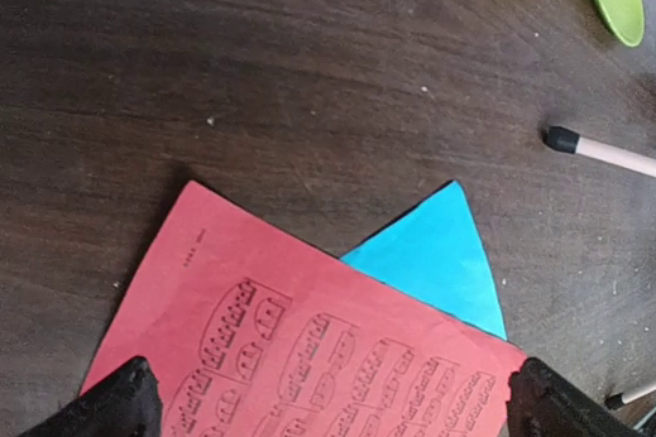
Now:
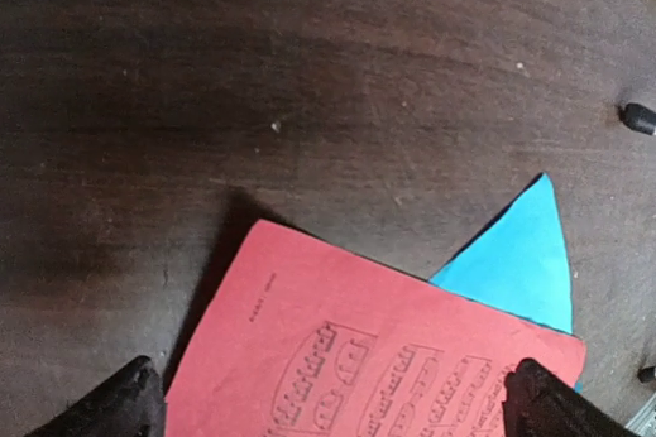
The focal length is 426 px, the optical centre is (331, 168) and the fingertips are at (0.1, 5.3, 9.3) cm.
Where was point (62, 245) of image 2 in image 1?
[54, 190]
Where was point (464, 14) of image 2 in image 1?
[368, 47]
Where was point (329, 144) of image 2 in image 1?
[250, 137]
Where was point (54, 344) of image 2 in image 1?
[38, 265]
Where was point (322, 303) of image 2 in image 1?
[244, 261]
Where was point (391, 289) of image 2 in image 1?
[304, 260]
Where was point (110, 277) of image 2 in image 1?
[84, 217]
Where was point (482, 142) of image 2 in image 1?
[386, 148]
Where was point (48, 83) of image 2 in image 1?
[59, 79]
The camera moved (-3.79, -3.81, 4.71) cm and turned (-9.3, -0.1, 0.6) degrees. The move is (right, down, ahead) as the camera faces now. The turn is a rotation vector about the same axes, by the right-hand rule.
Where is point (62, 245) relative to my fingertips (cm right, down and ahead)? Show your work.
Same point in image 1: (54, 190)
Lens distortion: noticeable, but triangulation still works here
Without the rotation = (54, 190) rotated by (9.3, 0.1, -0.6) degrees = (54, 124)
Shift in y = 124 - 245 = -121 px
Pixels from centre = 124 - 168 = -44 px
Depth = (focal length × move down - pixels from centre × move ahead) / shift = (426 × (-3.81) - (-44) × 4.71) / (-121) = (-1623.06 - (-207.24)) / (-121) = -1415.82 / (-121) = 11.7 cm
Right of the camera ≈ -8.6 cm
Down from the camera ≈ 2.5 cm
Offset = (right, down, depth) - fingertips = (-8.6, 2.5, 11.7) - (0.1, 5.3, 9.3) = (-8.7, -2.8, 2.4) cm
Between the fingers? no
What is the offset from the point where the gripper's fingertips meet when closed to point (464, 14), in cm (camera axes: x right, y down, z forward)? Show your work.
Same point in image 1: (368, 47)
Lens distortion: too large to triangulate
Depth by eye ≈ 17.3 cm
Right of the camera ≈ 5.9 cm
Down from the camera ≈ -6.8 cm
Offset = (right, down, depth) - fingertips = (5.9, -6.8, 17.3) - (0.1, 5.3, 9.3) = (5.8, -12.1, 8.0) cm
Between the fingers? no
